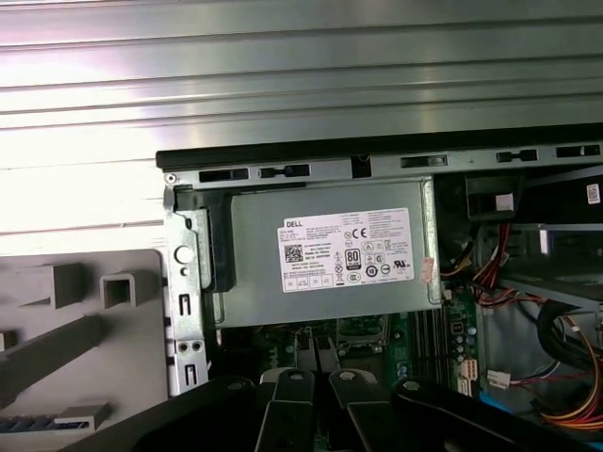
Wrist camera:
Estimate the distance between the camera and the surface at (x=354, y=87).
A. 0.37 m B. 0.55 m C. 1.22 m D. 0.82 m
A.
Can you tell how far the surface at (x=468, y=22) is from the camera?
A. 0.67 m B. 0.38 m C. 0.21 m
B.
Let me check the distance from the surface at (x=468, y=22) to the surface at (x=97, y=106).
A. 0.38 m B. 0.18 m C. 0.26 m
A.
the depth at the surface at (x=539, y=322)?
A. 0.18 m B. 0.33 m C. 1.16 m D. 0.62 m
B.
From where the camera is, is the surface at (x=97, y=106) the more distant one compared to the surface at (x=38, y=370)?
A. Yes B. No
A.
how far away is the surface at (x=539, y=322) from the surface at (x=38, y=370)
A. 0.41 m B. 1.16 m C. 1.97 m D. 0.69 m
A.
